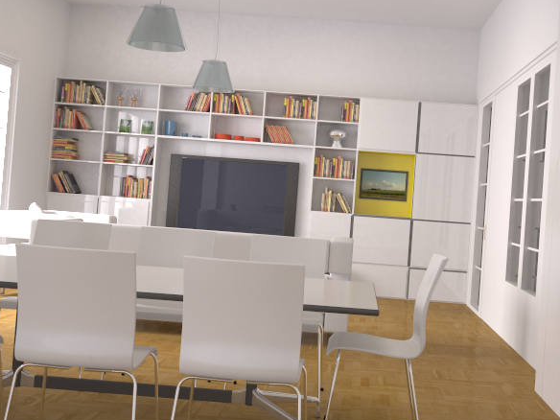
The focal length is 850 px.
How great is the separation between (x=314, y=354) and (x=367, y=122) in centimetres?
469

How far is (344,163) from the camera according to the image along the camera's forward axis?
10.6 meters

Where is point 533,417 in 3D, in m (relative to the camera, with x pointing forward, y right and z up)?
(4.92, 1.48, -1.21)

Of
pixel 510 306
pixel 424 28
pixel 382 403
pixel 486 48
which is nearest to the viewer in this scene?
pixel 382 403

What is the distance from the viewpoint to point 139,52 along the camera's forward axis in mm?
11194

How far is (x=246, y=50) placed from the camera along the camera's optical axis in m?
11.1

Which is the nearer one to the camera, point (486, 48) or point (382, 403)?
point (382, 403)

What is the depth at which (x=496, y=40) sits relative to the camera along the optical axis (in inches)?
371

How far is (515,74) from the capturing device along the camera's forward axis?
787 cm

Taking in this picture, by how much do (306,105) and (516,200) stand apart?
12.0ft

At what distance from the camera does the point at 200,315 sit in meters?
3.38

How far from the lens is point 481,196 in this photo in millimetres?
10064

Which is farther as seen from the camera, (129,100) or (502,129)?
(129,100)

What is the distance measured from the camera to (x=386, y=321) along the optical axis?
849 cm

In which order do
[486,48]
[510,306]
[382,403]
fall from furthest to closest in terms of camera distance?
[486,48] → [510,306] → [382,403]

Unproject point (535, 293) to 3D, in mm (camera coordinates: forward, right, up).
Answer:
(6771, 2058, -677)

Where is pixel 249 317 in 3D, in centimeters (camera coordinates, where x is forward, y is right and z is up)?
(334, -12, -42)

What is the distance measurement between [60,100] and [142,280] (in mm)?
7262

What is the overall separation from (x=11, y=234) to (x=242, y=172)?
10.9 ft

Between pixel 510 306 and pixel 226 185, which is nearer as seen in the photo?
pixel 510 306

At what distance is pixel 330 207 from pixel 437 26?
272cm

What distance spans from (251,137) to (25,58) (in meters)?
2.82

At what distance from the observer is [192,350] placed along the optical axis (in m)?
3.40
